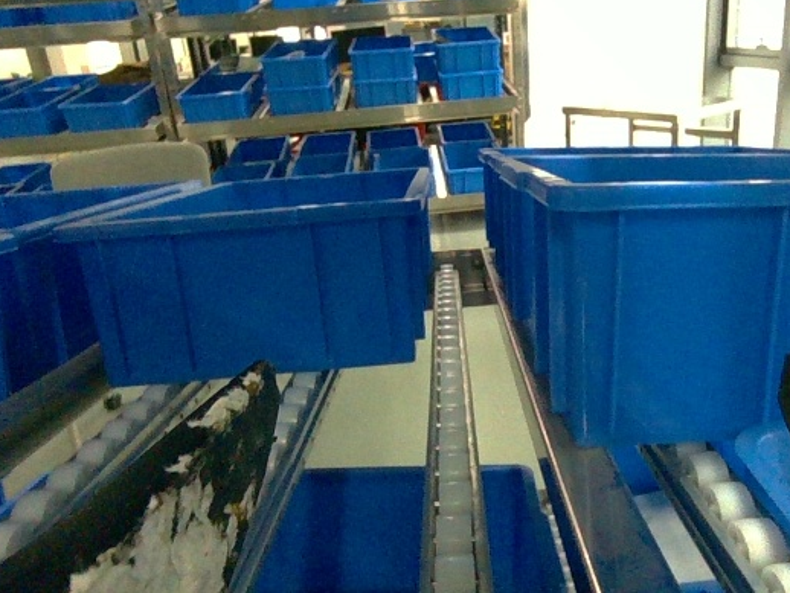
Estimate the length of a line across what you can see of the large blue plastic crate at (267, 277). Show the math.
True span ≈ 32.6 cm
Edges: (91, 293), (427, 263)
Apparent span = √((427 − 91)² + (293 − 263)²) = 337 px
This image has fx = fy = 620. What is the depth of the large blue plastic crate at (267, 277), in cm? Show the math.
Distance from the camera = focal length × true span / apparent span = 620 × 32.6 / 337 = 60.0 cm
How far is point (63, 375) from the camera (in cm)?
60.6
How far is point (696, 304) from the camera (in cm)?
38.1
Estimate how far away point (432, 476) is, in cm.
44.3
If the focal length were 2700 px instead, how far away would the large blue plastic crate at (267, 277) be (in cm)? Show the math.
Distance from the camera = focal length × true span / apparent span = 2700 × 32.6 / 337 = 261.2 cm
